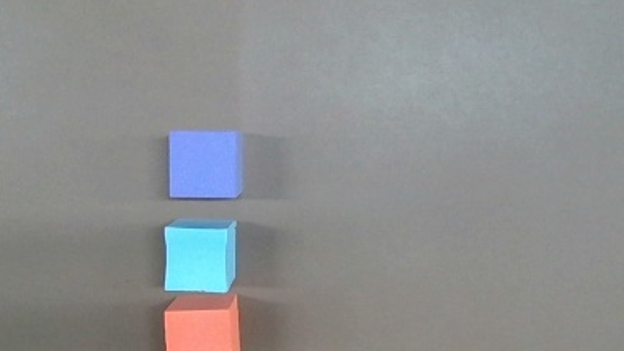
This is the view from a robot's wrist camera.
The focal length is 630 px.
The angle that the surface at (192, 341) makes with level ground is 1°.
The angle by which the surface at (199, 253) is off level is 1°.
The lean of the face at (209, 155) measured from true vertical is 89°.
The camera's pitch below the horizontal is 86°.
